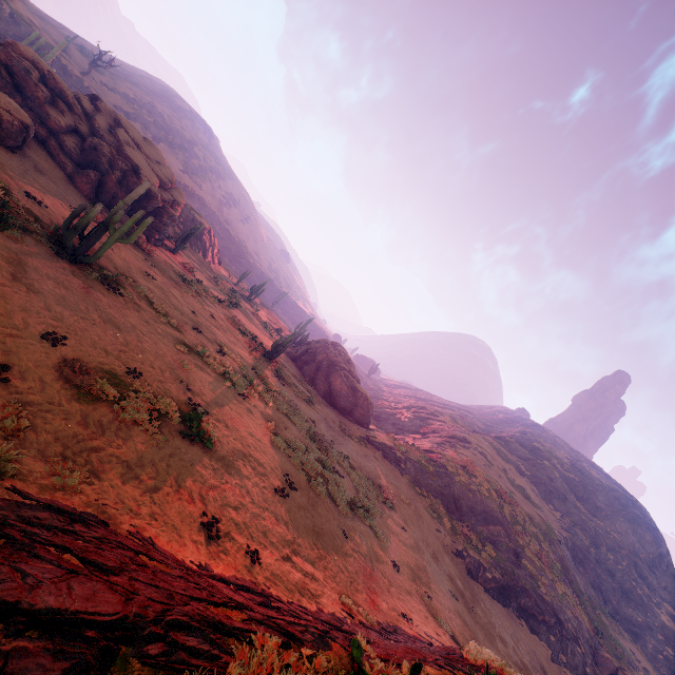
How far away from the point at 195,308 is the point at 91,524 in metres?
17.4

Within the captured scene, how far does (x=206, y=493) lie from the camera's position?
824 centimetres

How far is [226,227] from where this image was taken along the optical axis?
225ft

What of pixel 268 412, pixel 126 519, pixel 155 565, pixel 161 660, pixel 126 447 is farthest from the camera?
pixel 268 412

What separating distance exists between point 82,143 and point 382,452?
30.5 m

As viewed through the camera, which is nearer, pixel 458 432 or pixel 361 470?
pixel 361 470

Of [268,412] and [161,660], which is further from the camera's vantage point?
[268,412]

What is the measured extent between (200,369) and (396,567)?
465 inches

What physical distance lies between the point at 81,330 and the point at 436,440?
132ft

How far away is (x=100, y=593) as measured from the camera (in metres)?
3.07

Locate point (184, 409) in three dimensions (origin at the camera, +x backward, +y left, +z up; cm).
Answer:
(-1043, 474, -223)

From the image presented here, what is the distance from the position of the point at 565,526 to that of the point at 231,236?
239ft

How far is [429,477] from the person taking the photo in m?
30.1

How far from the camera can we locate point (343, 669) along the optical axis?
3529 mm

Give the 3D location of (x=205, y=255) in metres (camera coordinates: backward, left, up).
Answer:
(-40.25, 15.79, 9.75)

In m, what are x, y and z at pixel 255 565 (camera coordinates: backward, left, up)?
(-7.36, 1.78, -4.98)

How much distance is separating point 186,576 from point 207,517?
11.8 ft

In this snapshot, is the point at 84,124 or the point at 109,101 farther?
the point at 109,101

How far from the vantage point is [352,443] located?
89.7 ft

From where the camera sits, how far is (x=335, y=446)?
22.3m

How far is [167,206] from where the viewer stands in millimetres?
24625

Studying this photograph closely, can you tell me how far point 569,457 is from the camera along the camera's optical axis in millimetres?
66625

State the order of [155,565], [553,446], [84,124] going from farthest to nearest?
[553,446] > [84,124] > [155,565]
